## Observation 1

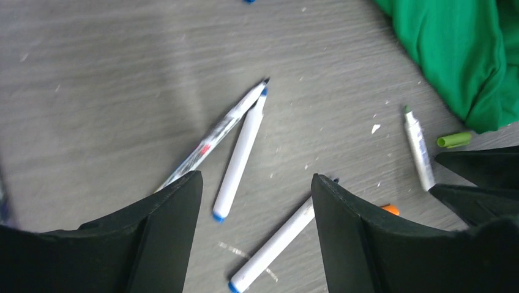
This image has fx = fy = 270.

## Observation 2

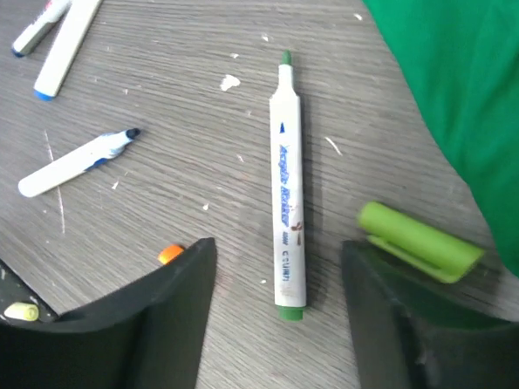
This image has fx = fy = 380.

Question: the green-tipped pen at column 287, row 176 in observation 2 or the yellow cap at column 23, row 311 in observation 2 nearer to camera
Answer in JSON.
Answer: {"estimate": "green-tipped pen"}

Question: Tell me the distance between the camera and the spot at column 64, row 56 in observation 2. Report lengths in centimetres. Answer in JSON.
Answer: {"estimate_cm": 26.5}

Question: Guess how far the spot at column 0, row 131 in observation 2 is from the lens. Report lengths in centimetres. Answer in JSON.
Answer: {"estimate_cm": 34.0}

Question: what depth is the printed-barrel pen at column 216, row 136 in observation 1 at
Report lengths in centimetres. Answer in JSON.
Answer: {"estimate_cm": 19.7}

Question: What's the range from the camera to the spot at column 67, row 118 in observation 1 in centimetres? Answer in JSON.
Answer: {"estimate_cm": 16.6}

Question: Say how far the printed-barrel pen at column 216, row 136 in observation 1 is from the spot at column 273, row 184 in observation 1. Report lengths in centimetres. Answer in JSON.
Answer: {"estimate_cm": 6.9}

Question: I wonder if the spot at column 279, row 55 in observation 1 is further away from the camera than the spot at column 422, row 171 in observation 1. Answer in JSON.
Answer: {"estimate": false}

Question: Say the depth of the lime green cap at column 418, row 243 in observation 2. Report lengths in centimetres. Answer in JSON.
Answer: {"estimate_cm": 12.4}

